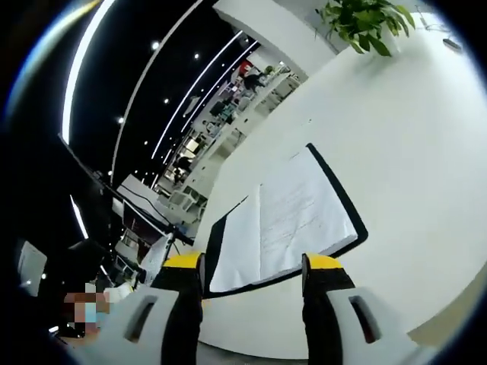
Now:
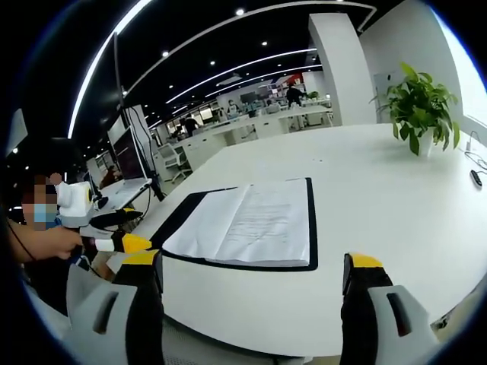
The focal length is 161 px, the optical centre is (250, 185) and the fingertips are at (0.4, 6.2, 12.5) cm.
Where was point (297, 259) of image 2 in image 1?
[343, 238]
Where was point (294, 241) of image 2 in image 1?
[330, 219]
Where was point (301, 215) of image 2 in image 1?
[322, 186]
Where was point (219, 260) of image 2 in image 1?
[266, 278]
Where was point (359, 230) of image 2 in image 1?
[386, 166]
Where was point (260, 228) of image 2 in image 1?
[290, 224]
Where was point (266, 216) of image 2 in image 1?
[289, 207]
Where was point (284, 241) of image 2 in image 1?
[320, 224]
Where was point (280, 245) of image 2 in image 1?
[318, 231]
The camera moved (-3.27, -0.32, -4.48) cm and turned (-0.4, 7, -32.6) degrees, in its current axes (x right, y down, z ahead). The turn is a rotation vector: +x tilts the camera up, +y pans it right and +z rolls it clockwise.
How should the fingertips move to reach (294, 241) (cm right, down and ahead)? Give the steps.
In image 1: (330, 219)
Lens distortion: too large to triangulate
Depth by eye ≈ 28.0 cm
Right of the camera ≈ 8.2 cm
Down from the camera ≈ 10.4 cm
From the fingertips = (right, down, depth) - fingertips = (8.2, 10.4, 28.0) - (0.4, 6.2, 12.5) = (7.8, 4.2, 15.5) cm
Would the fingertips close on that exact spot? no
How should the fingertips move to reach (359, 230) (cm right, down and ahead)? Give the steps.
In image 1: (386, 166)
Lens distortion: too large to triangulate
Depth by eye ≈ 25.7 cm
Right of the camera ≈ 21.8 cm
Down from the camera ≈ 8.8 cm
From the fingertips = (right, down, depth) - fingertips = (21.8, 8.8, 25.7) - (0.4, 6.2, 12.5) = (21.4, 2.6, 13.2) cm
Would the fingertips close on that exact spot? no
